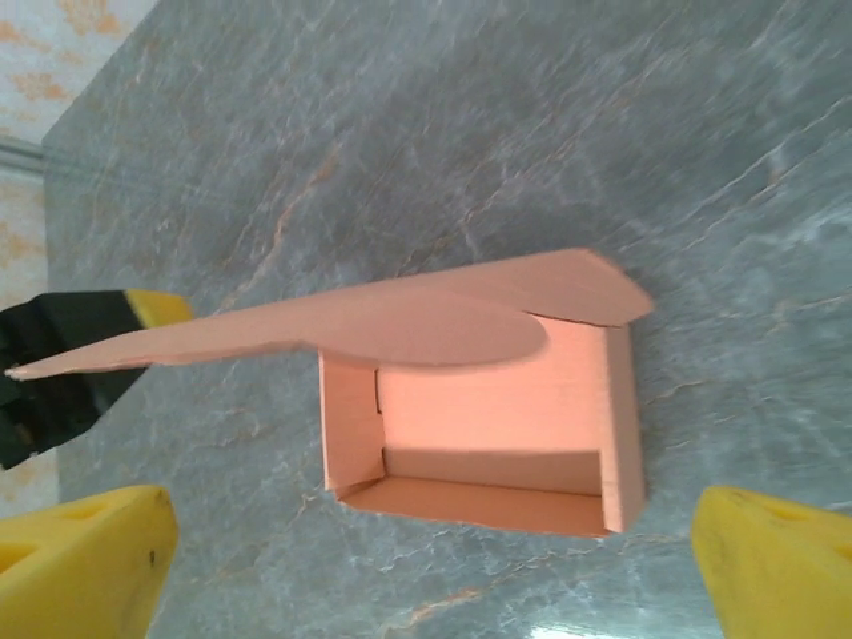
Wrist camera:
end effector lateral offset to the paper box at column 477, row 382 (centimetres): right 2.3
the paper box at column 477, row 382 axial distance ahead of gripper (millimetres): 156
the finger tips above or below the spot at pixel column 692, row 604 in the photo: above
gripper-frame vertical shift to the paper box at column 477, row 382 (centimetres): down 7.5
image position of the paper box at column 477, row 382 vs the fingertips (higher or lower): higher
